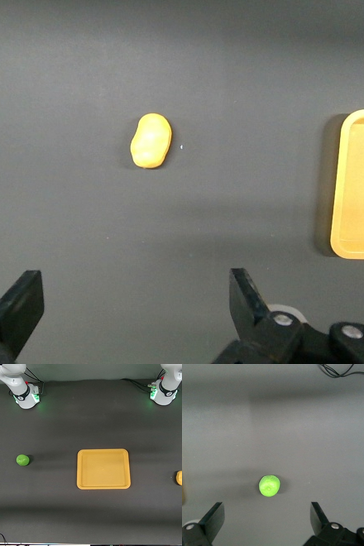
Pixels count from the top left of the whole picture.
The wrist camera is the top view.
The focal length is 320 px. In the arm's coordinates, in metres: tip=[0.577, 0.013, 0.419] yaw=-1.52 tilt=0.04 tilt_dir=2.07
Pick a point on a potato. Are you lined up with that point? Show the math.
Potato: pixel (151, 141)
Spot straight below the gripper: (159, 178)
Offset right in the picture: about -0.012 m
Offset up in the picture: about 0.069 m
Picture right, in the arm's axes = (cos(yaw), sin(yaw)) = (cos(-1.52), sin(-1.52)) = (0.051, -0.999)
Picture up, in the arm's axes = (-sin(yaw), cos(yaw)) = (0.999, 0.051)
Move = offset right * picture right + offset up * picture up = -0.012 * (0.051, -0.999) + 0.069 * (0.999, 0.051) = (0.068, 0.016) m
New position = tip + move = (0.577, 0.013) + (0.068, 0.016) = (0.645, 0.029) m
Distance to move = sqrt(0.068^2 + 0.016^2) = 0.070 m
Lined up (within 0.02 m)? 0.070 >= 0.02, so no
